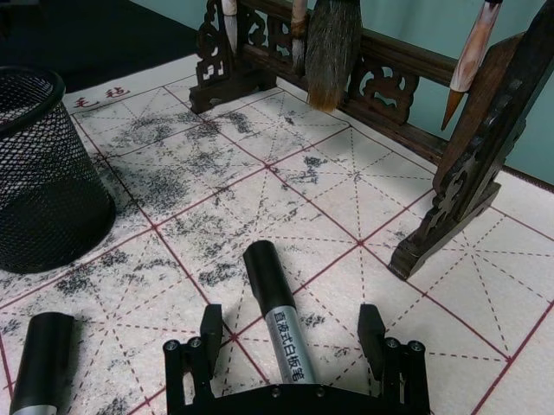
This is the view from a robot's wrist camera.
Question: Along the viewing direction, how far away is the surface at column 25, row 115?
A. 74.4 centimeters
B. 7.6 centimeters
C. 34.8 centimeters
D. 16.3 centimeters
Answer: D

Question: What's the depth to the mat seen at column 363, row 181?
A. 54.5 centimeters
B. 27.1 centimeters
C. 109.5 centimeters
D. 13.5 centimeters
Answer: B

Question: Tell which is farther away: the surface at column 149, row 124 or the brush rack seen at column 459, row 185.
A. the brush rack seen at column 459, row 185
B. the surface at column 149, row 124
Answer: B

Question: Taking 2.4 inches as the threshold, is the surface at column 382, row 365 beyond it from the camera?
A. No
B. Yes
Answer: B

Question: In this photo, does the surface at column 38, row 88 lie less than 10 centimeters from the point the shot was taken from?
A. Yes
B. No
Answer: B

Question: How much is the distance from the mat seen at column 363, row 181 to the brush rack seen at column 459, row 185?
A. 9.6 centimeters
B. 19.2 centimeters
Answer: A

